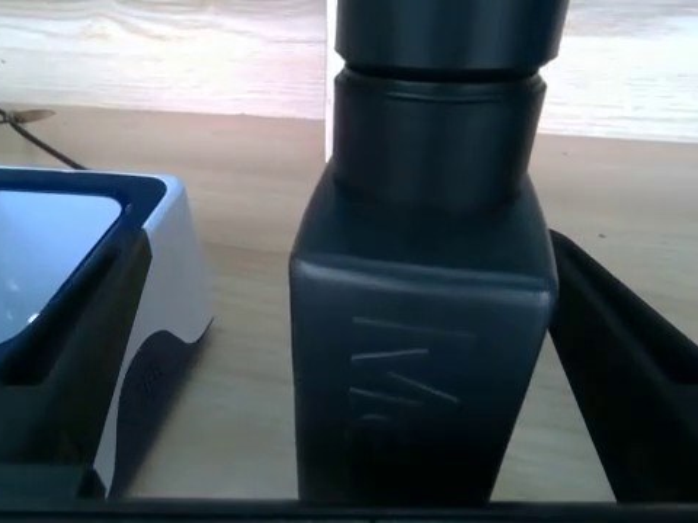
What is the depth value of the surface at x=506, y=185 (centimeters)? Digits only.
7.0
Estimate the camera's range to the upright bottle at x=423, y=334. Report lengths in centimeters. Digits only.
6.1
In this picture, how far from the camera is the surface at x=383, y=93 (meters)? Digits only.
0.063
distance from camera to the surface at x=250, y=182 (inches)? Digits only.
11.8
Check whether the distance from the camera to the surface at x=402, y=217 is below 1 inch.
no
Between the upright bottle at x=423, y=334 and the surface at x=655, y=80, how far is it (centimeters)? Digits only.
35.9
